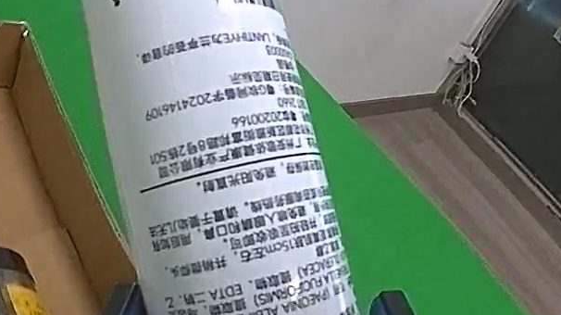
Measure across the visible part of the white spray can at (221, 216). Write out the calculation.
Actual span ≈ 4.1 cm
Endpoints: (128, 240), (330, 190)
Apparent span = √((330 - 128)² + (240 - 190)²) = 208 px
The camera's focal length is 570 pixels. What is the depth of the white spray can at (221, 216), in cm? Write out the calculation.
Distance from the camera = focal length · actual span / apparent span = 570 · 4.1 / 208 = 11.2 cm
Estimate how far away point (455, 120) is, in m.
2.40
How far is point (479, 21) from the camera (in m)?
2.18
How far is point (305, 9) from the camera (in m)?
1.54
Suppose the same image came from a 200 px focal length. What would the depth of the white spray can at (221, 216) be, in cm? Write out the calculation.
Distance from the camera = focal length · actual span / apparent span = 200 · 4.1 / 208 = 3.9 cm
